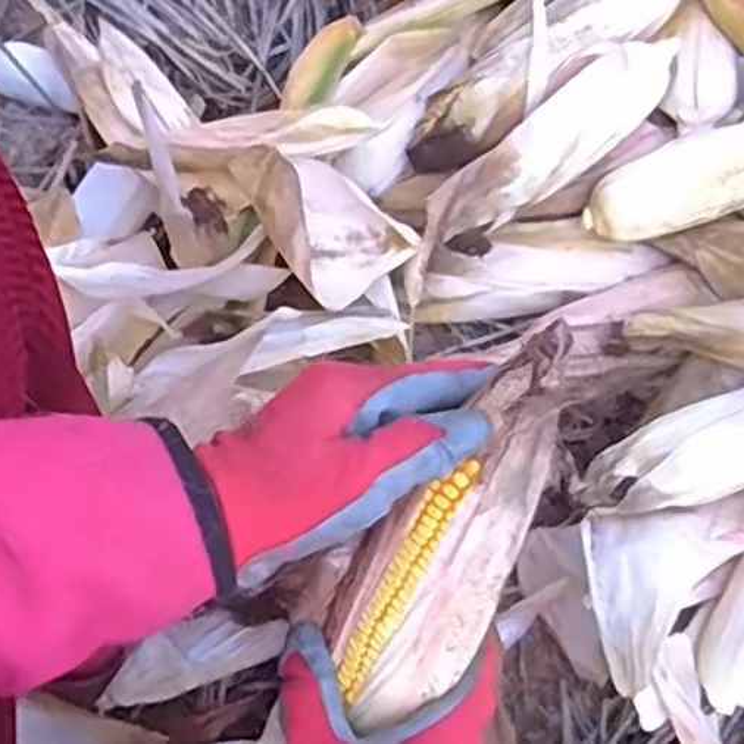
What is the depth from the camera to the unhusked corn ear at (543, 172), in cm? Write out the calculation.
Edge pixels: (405, 273), (679, 48)
Physical size across the line of sight ≈ 26.7 cm
Size in the image = √((679 - 405)² + (273 - 48)²) = 355 px
Focal length ≈ 920 px
Distance = focal length · physical size / size in the image = 920 · 26.7 / 355 = 69.2 cm
